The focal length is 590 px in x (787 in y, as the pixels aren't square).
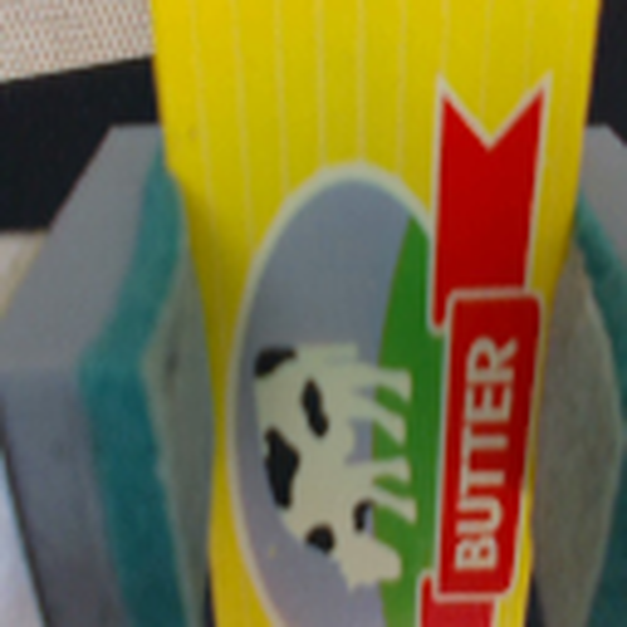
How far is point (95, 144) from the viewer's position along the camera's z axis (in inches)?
6.74

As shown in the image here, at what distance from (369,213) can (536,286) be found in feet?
0.070

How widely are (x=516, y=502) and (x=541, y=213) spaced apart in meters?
0.031

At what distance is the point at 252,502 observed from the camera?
0.082m

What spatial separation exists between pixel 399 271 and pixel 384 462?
0.021 meters

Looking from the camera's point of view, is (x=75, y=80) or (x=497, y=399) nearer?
(x=497, y=399)

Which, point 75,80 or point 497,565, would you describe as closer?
point 497,565

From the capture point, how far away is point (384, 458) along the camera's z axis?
0.080 meters

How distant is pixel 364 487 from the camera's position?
0.081m

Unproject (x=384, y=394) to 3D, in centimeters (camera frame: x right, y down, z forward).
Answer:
(0.9, 0.7, 7.7)

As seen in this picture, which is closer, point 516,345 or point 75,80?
point 516,345

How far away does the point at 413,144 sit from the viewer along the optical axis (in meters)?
0.067

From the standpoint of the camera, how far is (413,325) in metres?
0.074

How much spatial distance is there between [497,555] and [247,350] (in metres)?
0.042

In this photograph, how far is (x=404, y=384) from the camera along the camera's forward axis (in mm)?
76

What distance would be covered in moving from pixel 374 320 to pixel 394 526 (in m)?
0.024

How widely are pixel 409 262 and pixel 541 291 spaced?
0.016 metres

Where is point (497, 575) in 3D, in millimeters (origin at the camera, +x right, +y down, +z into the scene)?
(26, 27, 86)

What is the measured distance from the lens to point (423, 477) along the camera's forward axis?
0.081 meters

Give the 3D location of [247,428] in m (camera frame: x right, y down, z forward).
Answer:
(-0.009, 0.011, 0.079)

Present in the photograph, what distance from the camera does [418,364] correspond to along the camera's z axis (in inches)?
2.98
